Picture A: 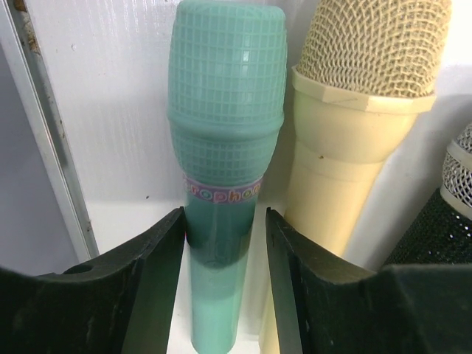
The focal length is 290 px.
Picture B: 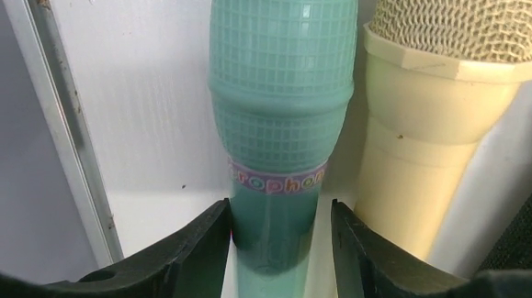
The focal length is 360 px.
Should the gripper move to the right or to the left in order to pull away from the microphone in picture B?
Left.
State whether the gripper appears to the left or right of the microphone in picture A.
Left.
